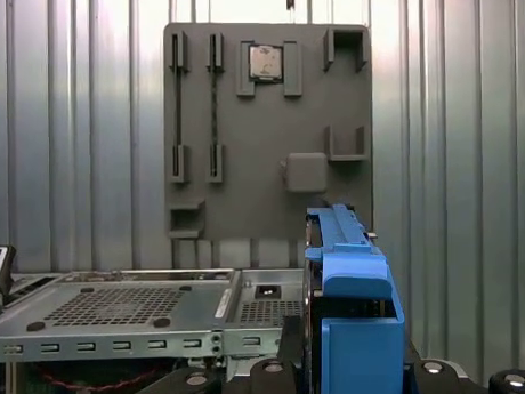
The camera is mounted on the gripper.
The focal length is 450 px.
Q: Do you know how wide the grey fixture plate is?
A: 8.0 inches
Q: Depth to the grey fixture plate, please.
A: 17.9 inches
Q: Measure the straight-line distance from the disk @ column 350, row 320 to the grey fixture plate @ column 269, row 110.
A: 14.3 inches
